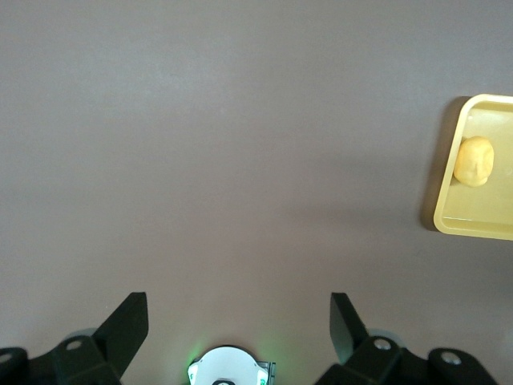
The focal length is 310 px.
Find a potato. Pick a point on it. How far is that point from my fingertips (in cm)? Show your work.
Where the fingertips would meet: at (239, 313), depth ≈ 16.4 cm
Potato: at (474, 160), depth ≈ 54.8 cm
Ahead = object depth − fingertip depth = 54.8 − 16.4 = 38.4 cm
Right of the fingertips ≈ 39.5 cm
Down from the fingertips ≈ -12.6 cm
Distance = √(ahead² + right² + down²) = √(38.4² + 39.5² + (-12.6)²) = 56.5 cm
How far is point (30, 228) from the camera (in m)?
0.661
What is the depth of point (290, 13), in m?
0.537
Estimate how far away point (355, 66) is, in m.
0.554
